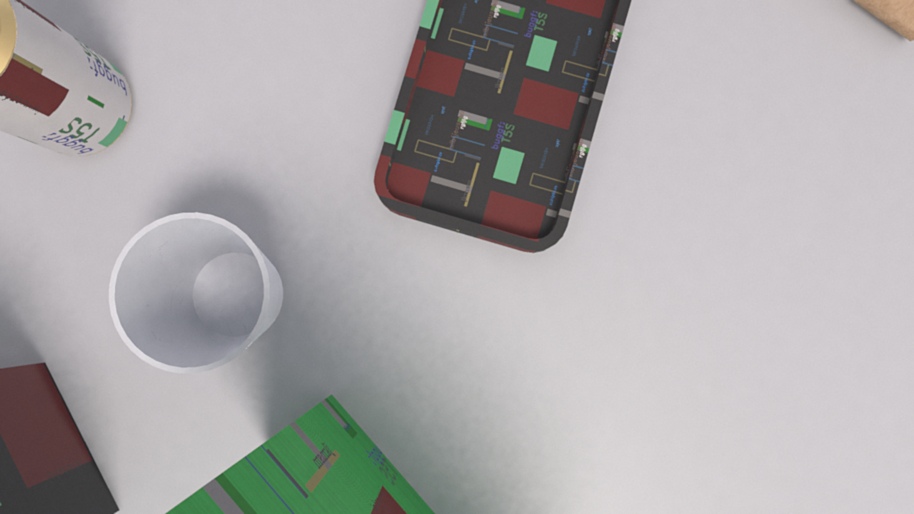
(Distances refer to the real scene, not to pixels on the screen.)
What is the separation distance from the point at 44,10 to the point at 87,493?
0.998 ft

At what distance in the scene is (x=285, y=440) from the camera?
29.6 cm

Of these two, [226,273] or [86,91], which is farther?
[226,273]

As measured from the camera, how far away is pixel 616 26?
0.422 metres

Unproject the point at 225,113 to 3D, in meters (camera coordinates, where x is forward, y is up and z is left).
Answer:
(0.435, 0.092, 0.148)

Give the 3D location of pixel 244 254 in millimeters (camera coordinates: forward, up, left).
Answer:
(424, 2, 132)

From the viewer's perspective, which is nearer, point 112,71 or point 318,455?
point 318,455

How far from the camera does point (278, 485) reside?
25.4 cm

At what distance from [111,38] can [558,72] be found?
0.287m

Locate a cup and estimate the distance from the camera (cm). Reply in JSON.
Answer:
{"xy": [192, 293], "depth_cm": 42.2}

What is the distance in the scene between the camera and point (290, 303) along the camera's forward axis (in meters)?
0.426

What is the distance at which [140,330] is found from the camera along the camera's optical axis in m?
0.362

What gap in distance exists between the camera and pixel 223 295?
423 millimetres

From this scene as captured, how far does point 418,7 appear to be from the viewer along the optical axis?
17.31 inches

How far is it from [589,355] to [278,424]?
197 millimetres

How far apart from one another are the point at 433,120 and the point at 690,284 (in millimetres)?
192

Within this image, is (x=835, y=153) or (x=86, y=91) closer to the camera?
(x=86, y=91)

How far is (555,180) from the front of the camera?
1.406ft
